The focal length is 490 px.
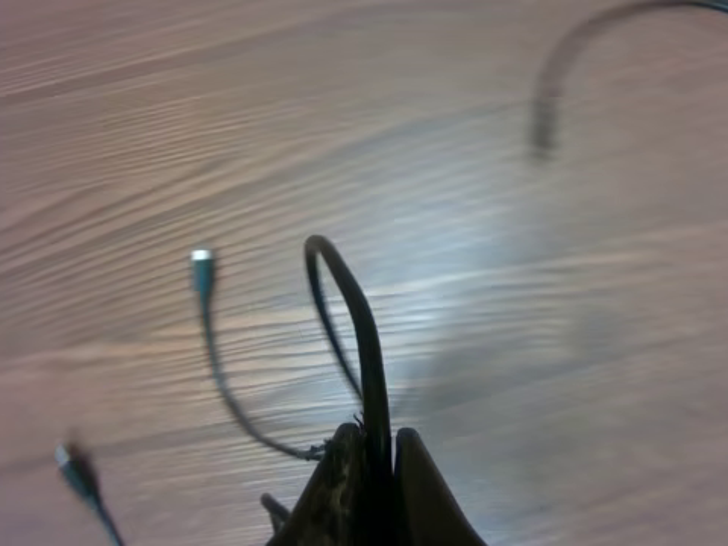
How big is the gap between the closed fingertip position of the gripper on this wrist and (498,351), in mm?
258

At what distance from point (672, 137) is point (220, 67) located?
1.127ft

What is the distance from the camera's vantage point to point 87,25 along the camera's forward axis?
0.41 meters

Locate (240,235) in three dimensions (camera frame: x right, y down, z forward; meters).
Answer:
(-0.091, -0.028, 0.371)

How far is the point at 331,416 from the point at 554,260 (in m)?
0.19

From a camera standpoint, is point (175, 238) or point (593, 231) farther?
point (175, 238)

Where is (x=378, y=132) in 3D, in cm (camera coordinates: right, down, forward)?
(1.1, -10.5, 36.7)

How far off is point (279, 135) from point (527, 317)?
22.6cm

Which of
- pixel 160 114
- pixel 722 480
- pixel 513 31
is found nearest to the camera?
pixel 722 480

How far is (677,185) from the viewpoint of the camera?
1.097 ft

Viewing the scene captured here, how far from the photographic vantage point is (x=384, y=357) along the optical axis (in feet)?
1.14

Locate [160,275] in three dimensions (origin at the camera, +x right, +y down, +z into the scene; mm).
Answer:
(-152, 2, 375)

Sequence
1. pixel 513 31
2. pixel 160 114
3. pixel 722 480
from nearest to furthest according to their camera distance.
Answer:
pixel 722 480 < pixel 513 31 < pixel 160 114

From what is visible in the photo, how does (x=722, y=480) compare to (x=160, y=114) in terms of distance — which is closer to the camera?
(x=722, y=480)

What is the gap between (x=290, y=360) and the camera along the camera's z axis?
0.35 meters

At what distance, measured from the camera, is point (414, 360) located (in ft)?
1.13

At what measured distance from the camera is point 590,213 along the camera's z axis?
340 mm

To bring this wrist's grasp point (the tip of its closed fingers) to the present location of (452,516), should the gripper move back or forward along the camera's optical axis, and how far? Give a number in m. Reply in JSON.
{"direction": "back", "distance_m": 0.035}

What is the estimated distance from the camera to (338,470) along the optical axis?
0.237ft

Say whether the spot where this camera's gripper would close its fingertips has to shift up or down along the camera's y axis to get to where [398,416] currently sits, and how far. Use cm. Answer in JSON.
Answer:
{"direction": "down", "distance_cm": 6.5}

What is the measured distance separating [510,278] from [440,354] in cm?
7.2

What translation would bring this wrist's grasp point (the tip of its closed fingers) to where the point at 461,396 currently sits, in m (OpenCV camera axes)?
(0.063, 0.051, 0.241)

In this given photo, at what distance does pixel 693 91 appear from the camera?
0.34 m

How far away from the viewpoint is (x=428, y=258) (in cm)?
35.1

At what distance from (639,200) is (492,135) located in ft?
0.37

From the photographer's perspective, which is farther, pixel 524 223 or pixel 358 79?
pixel 358 79

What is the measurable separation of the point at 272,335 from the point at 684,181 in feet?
1.03
